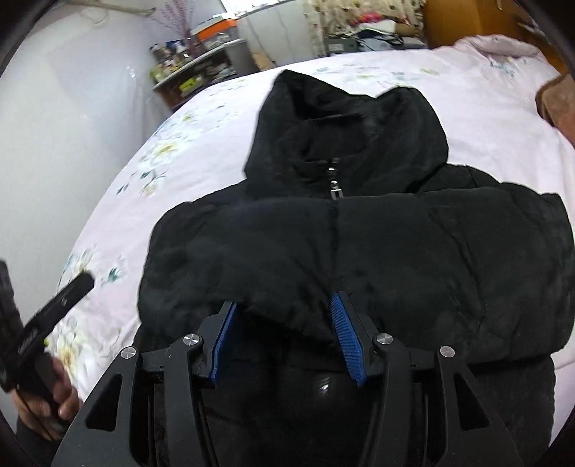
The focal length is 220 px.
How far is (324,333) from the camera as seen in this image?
12.9 cm

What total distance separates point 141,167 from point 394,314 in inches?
25.43

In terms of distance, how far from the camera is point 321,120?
25.8 centimetres

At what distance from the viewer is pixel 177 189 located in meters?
0.384

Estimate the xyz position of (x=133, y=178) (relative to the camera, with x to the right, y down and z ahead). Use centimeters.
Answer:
(-40.7, -17.1, 47.6)

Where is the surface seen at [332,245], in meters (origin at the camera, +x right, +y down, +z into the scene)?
(0.032, 0.003, 0.148)

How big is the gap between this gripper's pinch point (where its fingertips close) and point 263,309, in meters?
0.017

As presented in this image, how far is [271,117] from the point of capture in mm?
286

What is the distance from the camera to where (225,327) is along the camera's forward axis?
88mm

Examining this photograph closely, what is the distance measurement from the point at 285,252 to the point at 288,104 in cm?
25.4

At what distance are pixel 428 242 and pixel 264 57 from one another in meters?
1.870

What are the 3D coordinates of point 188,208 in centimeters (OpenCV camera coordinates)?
(-11.2, -4.0, 24.0)

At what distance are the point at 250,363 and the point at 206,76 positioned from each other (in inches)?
71.39

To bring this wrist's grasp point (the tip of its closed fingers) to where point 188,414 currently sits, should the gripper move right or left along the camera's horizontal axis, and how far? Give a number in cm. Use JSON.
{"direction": "left", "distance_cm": 2.7}

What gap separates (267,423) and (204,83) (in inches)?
71.47

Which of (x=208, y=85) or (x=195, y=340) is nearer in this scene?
(x=195, y=340)

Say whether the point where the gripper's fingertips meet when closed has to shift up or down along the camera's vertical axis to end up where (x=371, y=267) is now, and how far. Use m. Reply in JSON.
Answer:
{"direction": "up", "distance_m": 0.020}

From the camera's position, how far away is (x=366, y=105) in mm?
264

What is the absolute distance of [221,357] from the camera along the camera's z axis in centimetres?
7.5

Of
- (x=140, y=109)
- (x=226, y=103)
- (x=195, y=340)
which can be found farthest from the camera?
(x=140, y=109)

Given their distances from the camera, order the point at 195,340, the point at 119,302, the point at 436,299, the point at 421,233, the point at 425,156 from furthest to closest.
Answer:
the point at 119,302, the point at 425,156, the point at 421,233, the point at 436,299, the point at 195,340

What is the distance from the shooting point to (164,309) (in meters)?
0.181

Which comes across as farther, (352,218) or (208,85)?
(208,85)

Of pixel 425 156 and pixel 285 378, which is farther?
pixel 425 156

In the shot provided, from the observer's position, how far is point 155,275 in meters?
0.210

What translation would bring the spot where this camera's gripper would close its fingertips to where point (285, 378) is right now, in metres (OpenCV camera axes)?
(-0.001, 0.063, 0.010)

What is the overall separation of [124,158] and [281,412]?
1529mm
